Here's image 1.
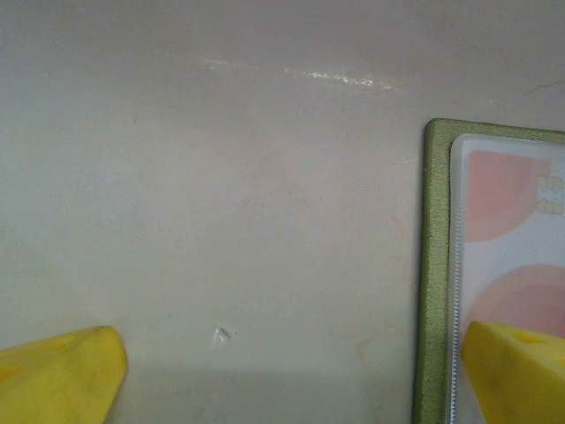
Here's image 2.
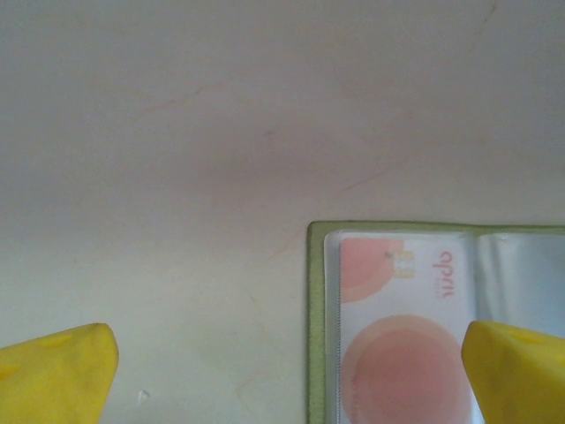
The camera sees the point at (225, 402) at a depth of 147mm.
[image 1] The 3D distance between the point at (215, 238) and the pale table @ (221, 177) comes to 18mm.
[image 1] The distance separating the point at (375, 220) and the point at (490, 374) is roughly 48mm.
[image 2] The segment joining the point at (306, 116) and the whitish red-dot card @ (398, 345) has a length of 113mm.
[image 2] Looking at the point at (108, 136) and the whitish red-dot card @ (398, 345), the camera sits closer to the whitish red-dot card @ (398, 345).
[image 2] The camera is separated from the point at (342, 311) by 145mm.
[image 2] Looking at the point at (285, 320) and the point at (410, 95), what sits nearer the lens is the point at (285, 320).
